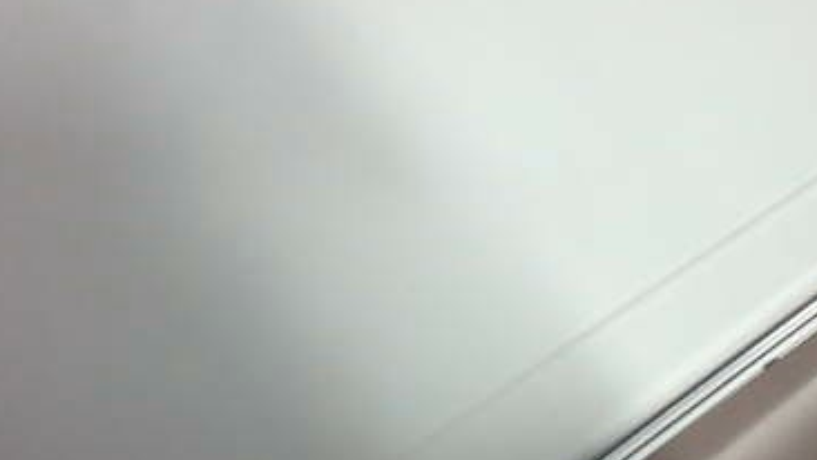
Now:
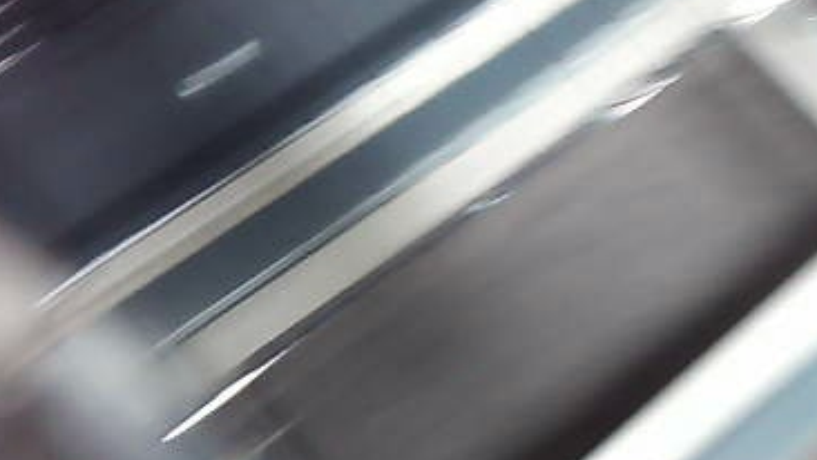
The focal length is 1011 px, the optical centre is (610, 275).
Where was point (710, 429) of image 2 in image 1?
out of view
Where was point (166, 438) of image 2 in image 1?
out of view
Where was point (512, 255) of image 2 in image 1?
out of view
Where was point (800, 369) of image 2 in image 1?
out of view
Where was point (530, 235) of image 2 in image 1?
out of view
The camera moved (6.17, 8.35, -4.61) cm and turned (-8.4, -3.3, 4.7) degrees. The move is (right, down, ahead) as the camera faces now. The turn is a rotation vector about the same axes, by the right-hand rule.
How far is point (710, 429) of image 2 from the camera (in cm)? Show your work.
Same point in image 1: out of view, so can't triangulate
Estimated depth ≈ 36.0 cm
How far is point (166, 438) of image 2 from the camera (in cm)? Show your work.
Same point in image 1: out of view, so can't triangulate
Estimated depth ≈ 33.5 cm
